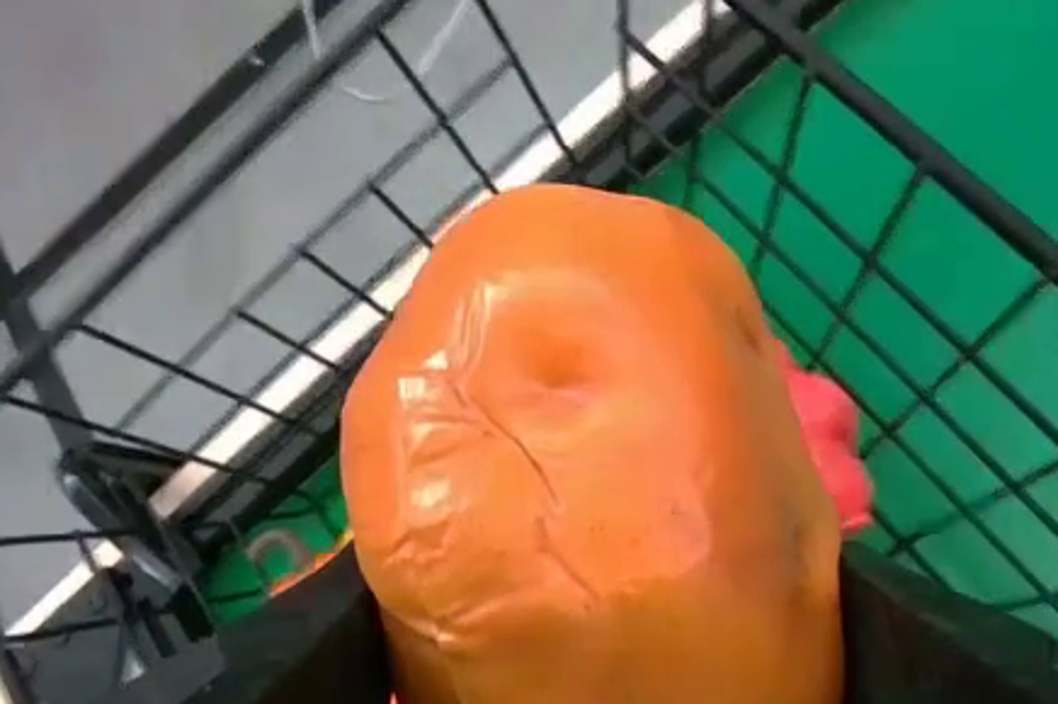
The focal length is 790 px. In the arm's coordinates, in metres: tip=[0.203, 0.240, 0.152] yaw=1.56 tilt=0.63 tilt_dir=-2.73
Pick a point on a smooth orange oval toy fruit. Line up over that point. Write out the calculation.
Smooth orange oval toy fruit: pixel (595, 515)
Going straight down, the gripper lands at: (608, 572)
Offset right in the picture: about 0.005 m
Offset up in the picture: about 0.004 m
Picture right, in the arm's axes = (cos(yaw), sin(yaw)) = (cos(1.56), sin(1.56)) = (0.011, 1.000)
Picture up, in the arm's axes = (-sin(yaw), cos(yaw)) = (-1.000, 0.011)
Move = offset right * picture right + offset up * picture up = 0.005 * (0.011, 1.000) + 0.004 * (-1.000, 0.011) = (-0.004, 0.005) m
Goal = tip + move = (0.203, 0.240) + (-0.004, 0.005) = (0.199, 0.245) m
Length of the move = sqrt((-0.004)^2 + 0.005^2) = 0.006 m
Already lined up (within 0.02 m)? 0.006 < 0.02, so yes
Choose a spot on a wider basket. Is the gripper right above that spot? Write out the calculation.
Wider basket: pixel (962, 297)
Going straight down, the gripper lands at: (608, 572)
Offset right in the picture: about 0.084 m
Offset up in the picture: about 0.092 m
Picture right, in the arm's axes = (cos(yaw), sin(yaw)) = (cos(1.56), sin(1.56)) = (0.011, 1.000)
Picture up, in the arm's axes = (-sin(yaw), cos(yaw)) = (-1.000, 0.011)
Move = offset right * picture right + offset up * picture up = 0.084 * (0.011, 1.000) + 0.092 * (-1.000, 0.011) = (-0.091, 0.085) m
Goal = tip + move = (0.203, 0.240) + (-0.091, 0.085) = (0.112, 0.325) m
Length of the move = sqrt((-0.091)^2 + 0.085^2) = 0.125 m
Lined up (within 0.02 m)? 0.125 >= 0.02, so no
